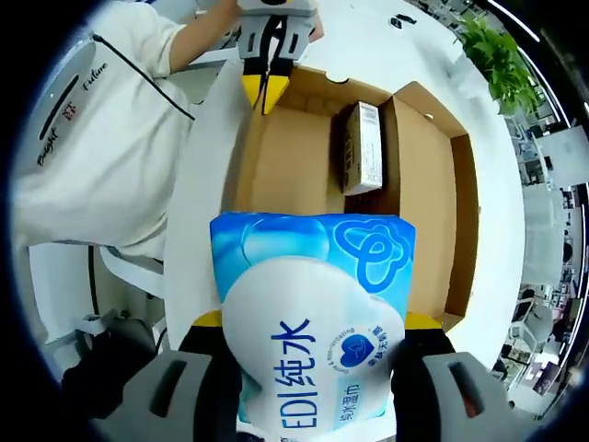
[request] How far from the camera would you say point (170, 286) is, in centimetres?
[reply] 20.6 cm
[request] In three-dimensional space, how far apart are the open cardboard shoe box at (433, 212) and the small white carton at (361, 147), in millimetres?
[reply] 119 mm
